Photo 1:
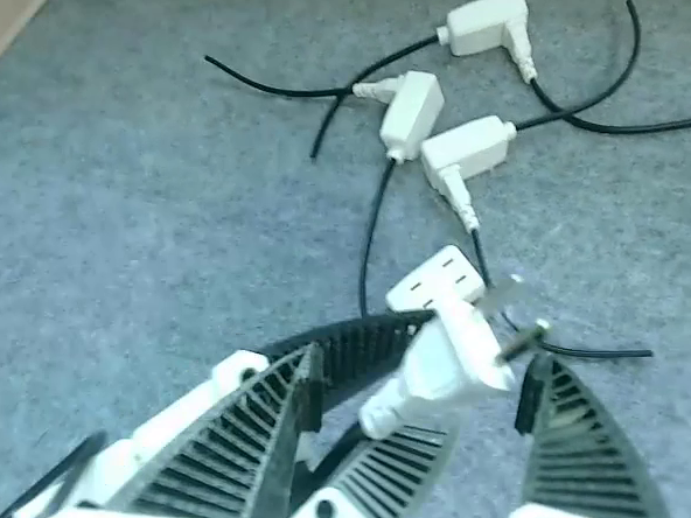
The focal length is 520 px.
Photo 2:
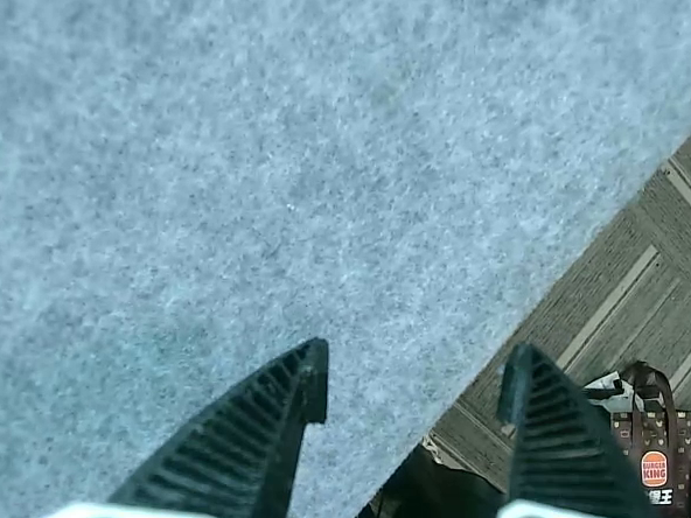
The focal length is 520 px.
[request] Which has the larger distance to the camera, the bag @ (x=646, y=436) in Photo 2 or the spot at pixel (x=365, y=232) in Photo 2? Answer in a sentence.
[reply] The bag @ (x=646, y=436) in Photo 2 is further away.
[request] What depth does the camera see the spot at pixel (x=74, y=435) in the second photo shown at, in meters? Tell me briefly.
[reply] Maybe 0.161 m.
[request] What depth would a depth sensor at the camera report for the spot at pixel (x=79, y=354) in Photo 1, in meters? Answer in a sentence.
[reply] It's roughly 0.348 m from the lens.
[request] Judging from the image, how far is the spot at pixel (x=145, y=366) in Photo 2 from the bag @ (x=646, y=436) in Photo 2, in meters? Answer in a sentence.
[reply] It comes to 1.270 m.
